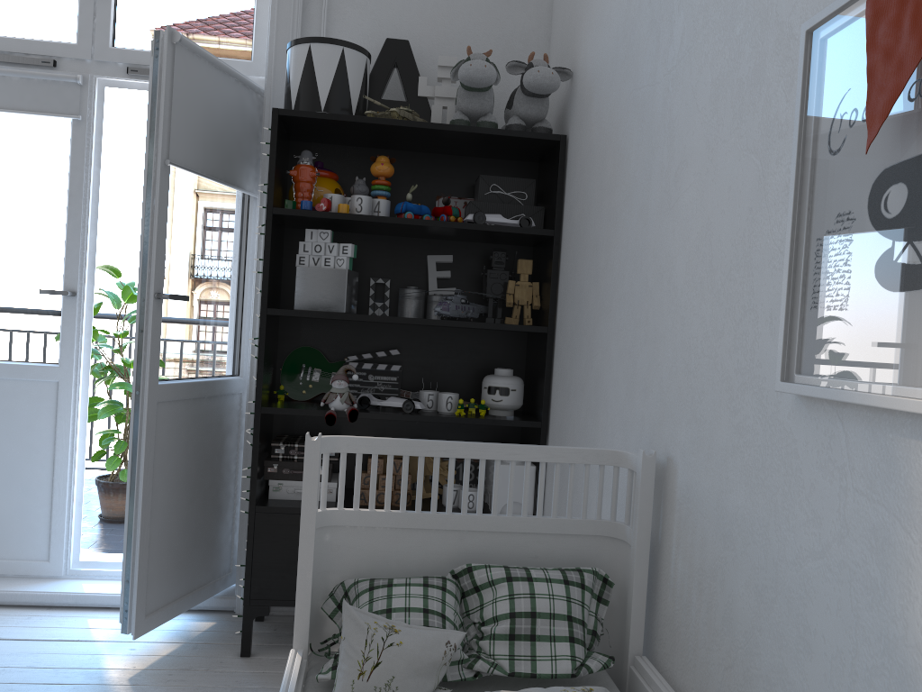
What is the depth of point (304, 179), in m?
2.49
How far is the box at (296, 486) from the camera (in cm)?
263.7
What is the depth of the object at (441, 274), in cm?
278.7
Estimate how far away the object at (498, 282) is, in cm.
270.0
